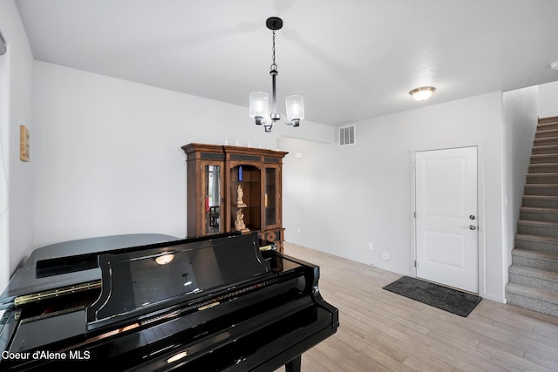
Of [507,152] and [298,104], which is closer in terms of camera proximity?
[298,104]

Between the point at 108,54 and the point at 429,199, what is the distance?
14.2 feet

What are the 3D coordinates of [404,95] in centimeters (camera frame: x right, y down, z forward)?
(163, -118, 331)

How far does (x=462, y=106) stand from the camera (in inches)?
137

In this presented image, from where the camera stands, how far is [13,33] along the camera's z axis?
1.59 meters

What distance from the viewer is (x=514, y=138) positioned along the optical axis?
362 cm

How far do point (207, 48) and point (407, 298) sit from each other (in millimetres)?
3679

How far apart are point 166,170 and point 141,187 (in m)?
0.34

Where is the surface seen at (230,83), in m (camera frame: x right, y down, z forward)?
(-0.55, -1.17, 2.88)

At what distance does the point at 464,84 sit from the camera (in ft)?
9.64

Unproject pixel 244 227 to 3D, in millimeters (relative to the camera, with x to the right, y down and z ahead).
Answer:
(-459, 558, 3385)

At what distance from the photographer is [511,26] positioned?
184 centimetres

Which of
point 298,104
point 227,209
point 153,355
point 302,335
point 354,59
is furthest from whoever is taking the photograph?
point 227,209

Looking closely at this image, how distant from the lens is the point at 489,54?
2258mm

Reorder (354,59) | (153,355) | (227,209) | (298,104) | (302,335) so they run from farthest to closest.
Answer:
(227,209) > (354,59) > (298,104) > (302,335) > (153,355)

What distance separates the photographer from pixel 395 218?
13.9ft

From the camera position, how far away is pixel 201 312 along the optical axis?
4.05 ft

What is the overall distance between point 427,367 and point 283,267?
5.09ft

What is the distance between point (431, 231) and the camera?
3.85 meters

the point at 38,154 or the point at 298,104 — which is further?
the point at 38,154

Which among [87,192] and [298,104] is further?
[87,192]

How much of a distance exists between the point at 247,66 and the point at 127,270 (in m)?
2.05

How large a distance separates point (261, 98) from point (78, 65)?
1972 millimetres
